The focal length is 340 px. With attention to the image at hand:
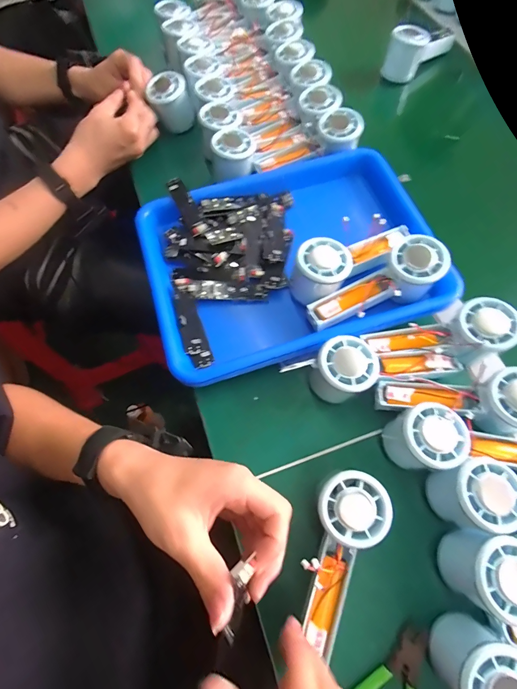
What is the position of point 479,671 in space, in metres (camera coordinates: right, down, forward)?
(0.155, 0.230, 0.235)

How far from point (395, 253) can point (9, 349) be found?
2.980 ft

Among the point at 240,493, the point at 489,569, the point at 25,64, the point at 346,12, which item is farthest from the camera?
the point at 346,12

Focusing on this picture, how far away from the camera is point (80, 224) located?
1.651 feet

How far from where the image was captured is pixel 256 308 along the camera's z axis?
1.326 ft

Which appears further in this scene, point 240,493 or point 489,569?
point 489,569

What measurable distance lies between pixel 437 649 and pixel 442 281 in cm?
34.0

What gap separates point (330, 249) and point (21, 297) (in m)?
0.512

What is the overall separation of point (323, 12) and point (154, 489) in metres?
2.239

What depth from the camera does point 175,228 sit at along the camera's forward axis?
0.443 m

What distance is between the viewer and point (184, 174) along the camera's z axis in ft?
1.952

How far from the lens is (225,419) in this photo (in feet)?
1.192

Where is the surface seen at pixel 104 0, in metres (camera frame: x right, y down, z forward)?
(-0.388, -0.868, 0.845)

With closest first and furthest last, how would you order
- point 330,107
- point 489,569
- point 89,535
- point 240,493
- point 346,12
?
point 240,493 < point 489,569 < point 89,535 < point 330,107 < point 346,12

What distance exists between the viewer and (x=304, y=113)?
47.9 centimetres

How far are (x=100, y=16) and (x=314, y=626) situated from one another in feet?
4.229

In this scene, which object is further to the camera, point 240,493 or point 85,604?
point 85,604

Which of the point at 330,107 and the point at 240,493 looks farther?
the point at 330,107

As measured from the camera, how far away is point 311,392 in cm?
37.9

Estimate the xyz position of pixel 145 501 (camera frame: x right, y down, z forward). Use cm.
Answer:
(-8.0, 11.1, 23.7)

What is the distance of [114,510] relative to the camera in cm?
31.1

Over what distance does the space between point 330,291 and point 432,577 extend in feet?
0.939

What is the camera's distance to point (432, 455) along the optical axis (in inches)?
11.45
